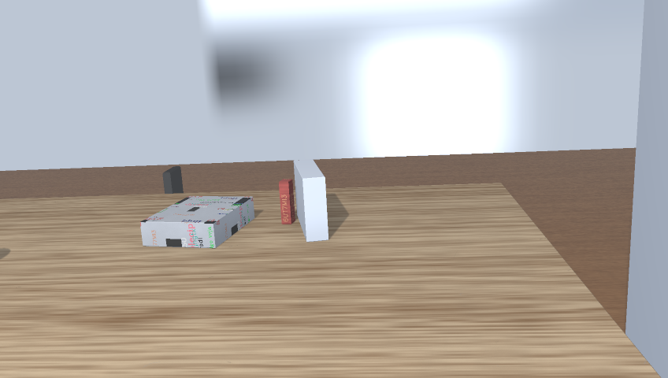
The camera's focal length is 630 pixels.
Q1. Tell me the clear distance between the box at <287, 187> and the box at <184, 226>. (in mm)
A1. 50

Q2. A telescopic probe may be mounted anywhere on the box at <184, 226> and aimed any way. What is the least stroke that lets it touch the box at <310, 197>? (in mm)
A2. 61

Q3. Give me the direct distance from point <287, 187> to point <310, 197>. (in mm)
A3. 90

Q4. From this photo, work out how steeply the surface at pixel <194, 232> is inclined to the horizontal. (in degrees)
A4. 90

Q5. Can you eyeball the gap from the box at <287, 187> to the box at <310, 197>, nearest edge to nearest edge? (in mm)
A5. 5

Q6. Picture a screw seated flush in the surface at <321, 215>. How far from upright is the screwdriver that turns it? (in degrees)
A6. 90

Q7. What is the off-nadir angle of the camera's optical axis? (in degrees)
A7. 77

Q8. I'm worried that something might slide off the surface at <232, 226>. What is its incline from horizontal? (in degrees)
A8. 90

